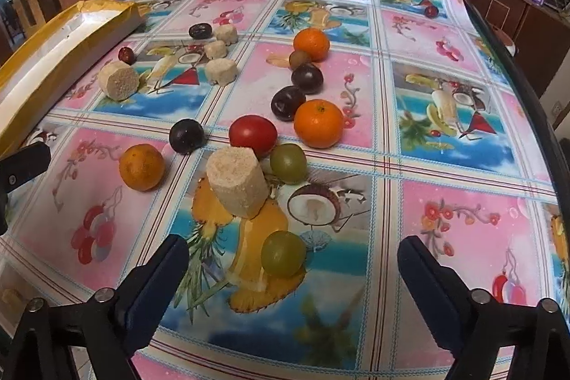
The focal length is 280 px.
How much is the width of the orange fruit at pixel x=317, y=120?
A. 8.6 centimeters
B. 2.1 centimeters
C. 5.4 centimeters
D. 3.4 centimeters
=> D
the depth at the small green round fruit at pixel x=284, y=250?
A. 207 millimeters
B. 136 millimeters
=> B
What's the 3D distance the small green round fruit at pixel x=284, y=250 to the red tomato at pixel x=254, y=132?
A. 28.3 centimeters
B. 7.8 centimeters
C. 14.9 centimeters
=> B
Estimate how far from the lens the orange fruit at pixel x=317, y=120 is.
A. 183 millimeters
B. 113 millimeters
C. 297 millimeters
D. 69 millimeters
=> A
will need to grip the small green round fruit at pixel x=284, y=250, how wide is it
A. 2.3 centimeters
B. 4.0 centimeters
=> A
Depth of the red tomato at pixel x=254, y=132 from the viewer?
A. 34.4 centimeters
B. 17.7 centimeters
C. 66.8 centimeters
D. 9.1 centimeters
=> B
